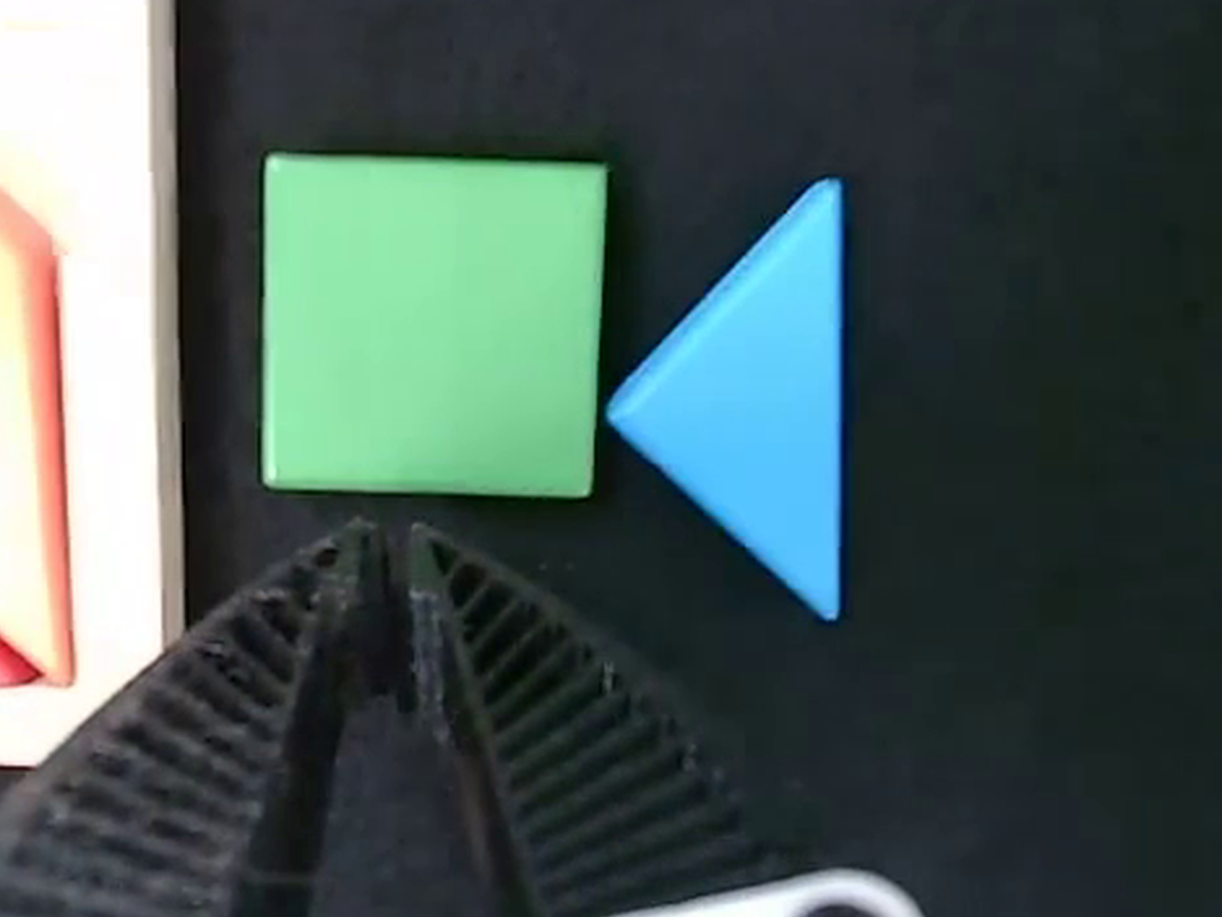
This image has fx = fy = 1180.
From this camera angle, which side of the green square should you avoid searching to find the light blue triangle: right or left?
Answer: left
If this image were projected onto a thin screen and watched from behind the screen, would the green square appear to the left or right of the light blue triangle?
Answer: right
